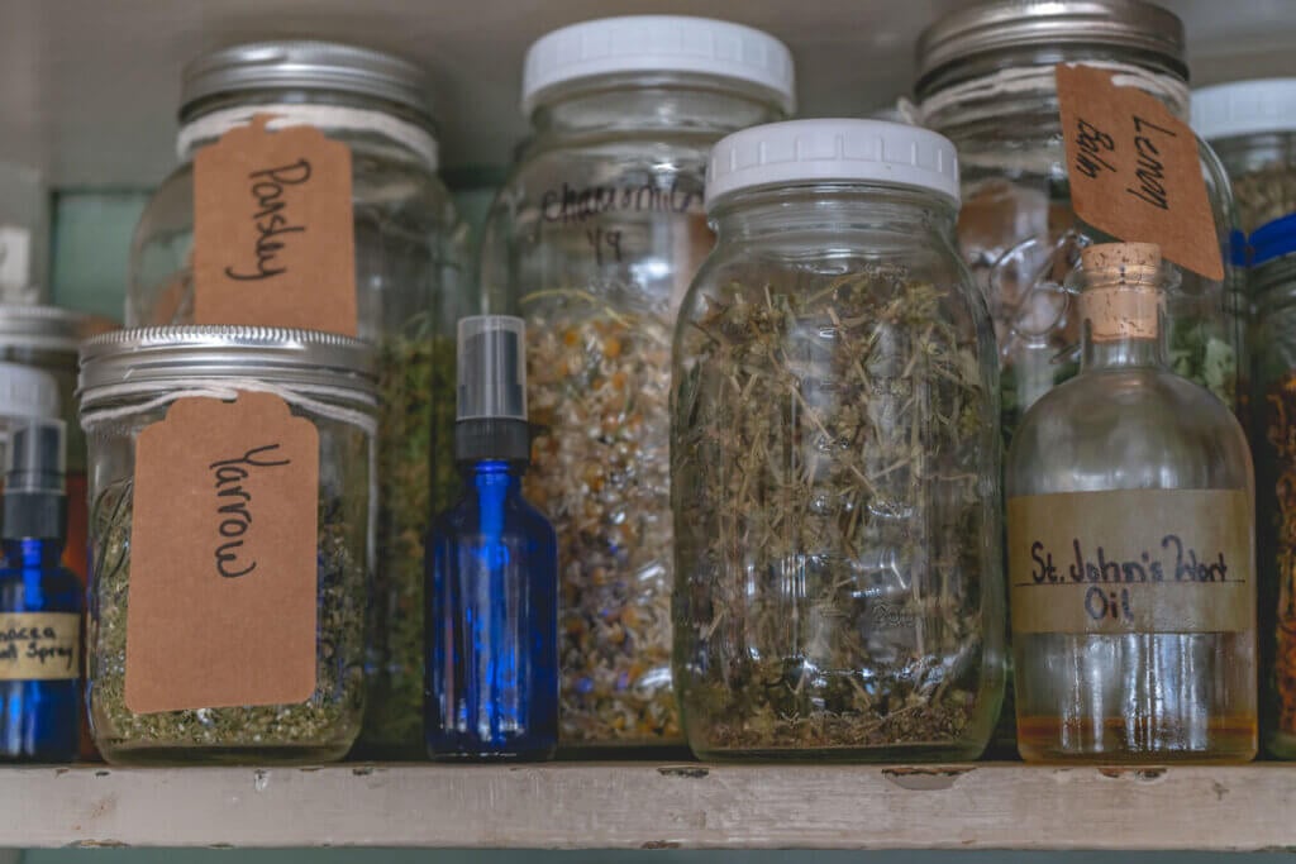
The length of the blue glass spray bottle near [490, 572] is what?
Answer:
Approximately 0.132 metres
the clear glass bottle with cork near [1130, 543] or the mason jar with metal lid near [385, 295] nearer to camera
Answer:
The clear glass bottle with cork
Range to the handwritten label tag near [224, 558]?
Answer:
Approximately 0.703 metres
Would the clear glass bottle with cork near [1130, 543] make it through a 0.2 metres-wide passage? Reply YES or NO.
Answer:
YES
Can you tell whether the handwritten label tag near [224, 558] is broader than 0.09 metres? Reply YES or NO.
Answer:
NO
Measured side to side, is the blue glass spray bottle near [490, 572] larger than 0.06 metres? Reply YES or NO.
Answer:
NO
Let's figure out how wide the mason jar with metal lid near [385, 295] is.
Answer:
Approximately 0.115 metres
